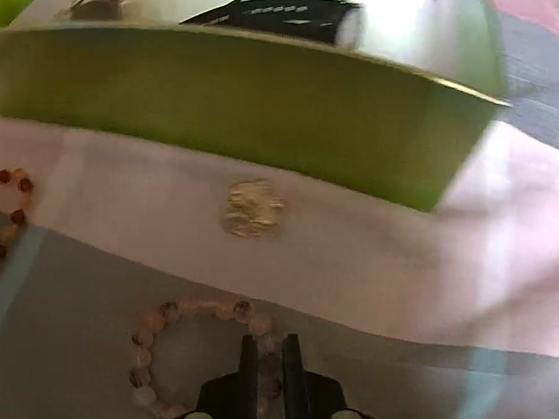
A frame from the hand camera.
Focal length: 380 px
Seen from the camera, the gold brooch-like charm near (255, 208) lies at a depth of 15.3 cm.
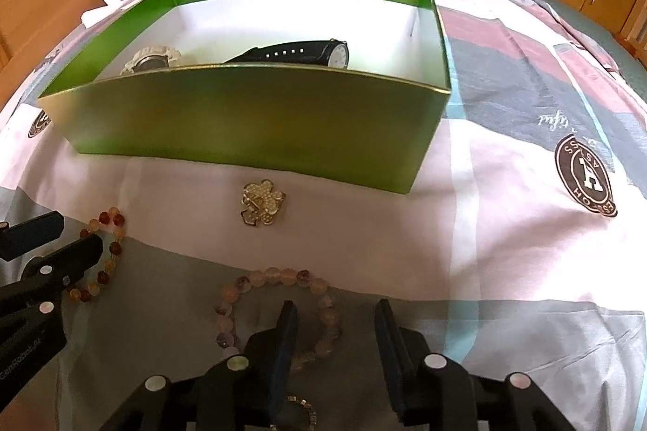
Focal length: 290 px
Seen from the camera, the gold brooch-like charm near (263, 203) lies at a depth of 14.1 cm.
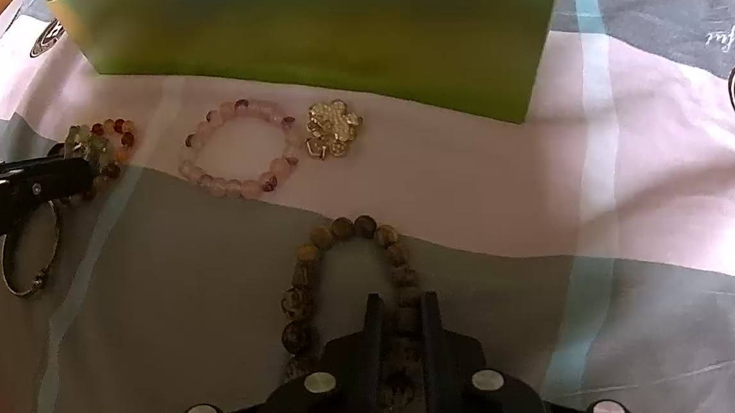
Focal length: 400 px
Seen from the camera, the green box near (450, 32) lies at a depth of 12.5 cm.
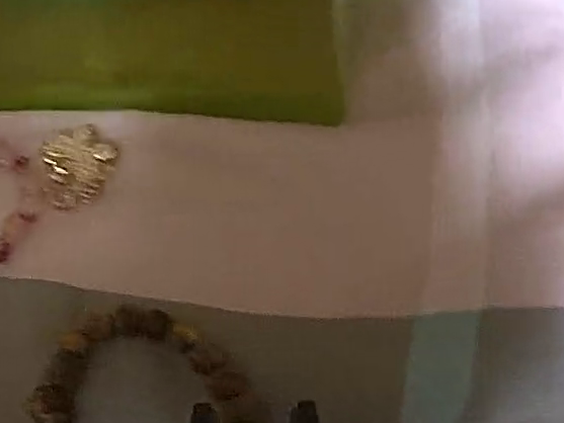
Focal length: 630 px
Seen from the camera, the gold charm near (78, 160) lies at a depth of 17.5 cm.
